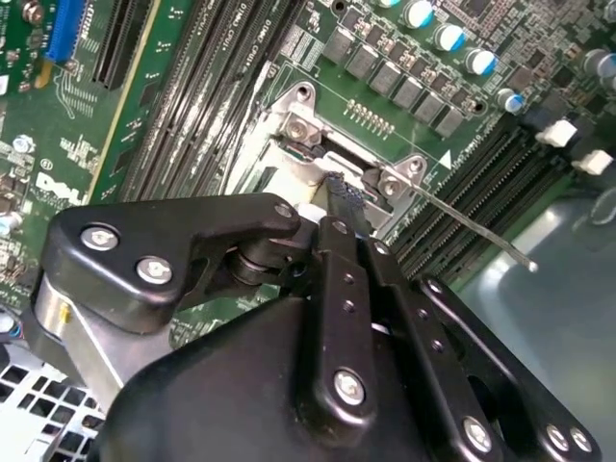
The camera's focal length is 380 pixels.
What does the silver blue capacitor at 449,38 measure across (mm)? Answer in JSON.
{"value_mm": 10}

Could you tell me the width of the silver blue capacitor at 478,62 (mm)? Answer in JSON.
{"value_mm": 11}

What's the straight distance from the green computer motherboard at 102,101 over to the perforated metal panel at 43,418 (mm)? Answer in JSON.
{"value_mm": 209}

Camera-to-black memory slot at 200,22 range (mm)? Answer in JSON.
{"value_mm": 136}

